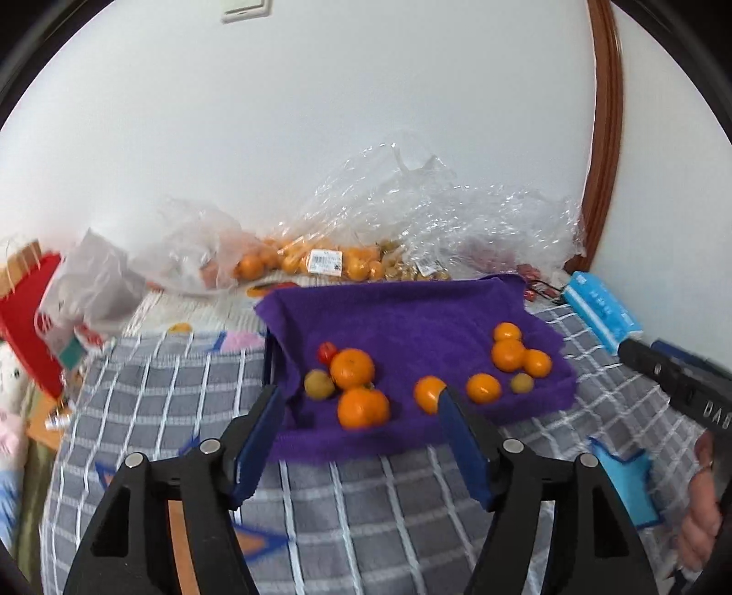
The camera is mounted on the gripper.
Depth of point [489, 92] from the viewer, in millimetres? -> around 360 mm
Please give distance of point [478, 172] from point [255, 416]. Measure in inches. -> around 22.0 in
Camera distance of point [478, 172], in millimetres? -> around 461 mm
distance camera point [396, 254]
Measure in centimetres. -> around 43.4 cm
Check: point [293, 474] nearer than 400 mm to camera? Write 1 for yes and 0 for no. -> 1
